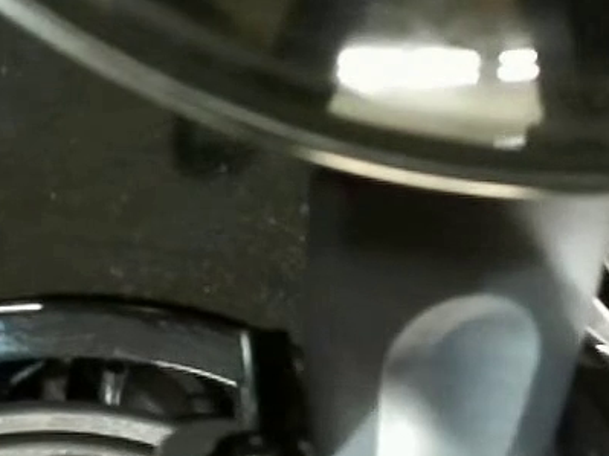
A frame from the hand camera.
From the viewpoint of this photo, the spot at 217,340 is 26 cm away.
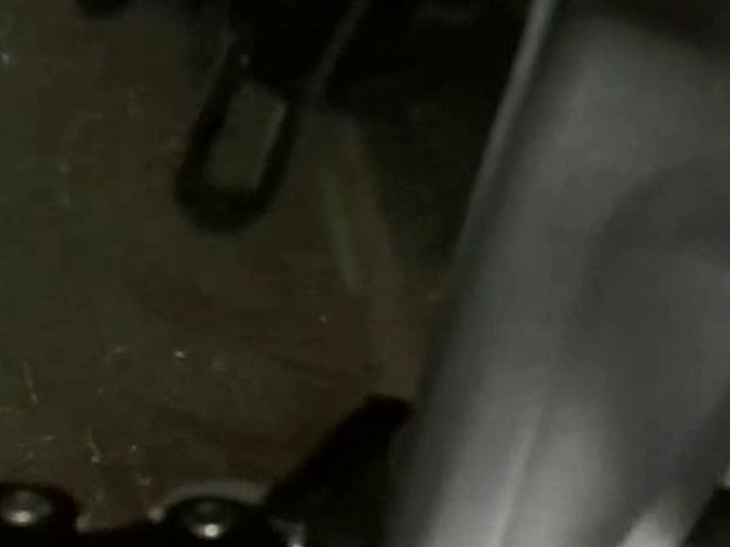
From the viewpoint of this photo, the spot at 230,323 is 23 cm away.
